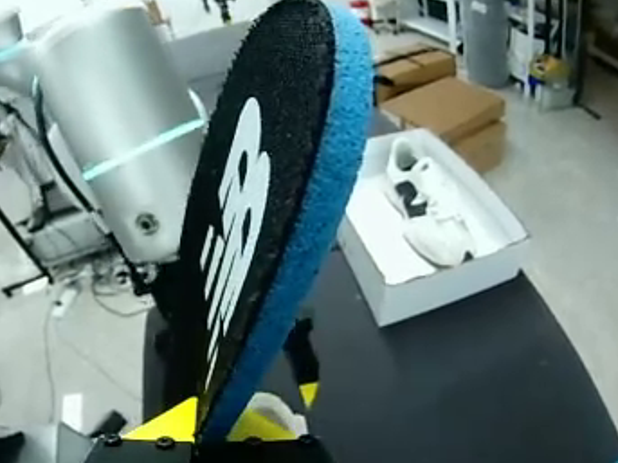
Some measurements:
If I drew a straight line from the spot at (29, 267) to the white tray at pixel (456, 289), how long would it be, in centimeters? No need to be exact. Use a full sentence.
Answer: Taking depth into account, the spot at (29, 267) and the white tray at pixel (456, 289) are 236 centimeters apart.
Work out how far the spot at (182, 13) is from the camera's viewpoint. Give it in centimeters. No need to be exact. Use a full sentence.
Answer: The spot at (182, 13) is at a depth of 372 centimeters.
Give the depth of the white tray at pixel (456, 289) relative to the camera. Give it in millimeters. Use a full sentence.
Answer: The white tray at pixel (456, 289) lies at roughly 586 millimeters from the camera.
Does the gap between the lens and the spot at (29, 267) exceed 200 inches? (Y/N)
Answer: N
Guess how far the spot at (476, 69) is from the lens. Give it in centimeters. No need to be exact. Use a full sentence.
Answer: In camera coordinates, the spot at (476, 69) has a depth of 305 centimeters.
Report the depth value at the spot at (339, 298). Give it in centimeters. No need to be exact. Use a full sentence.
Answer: The depth of the spot at (339, 298) is 64 centimeters.
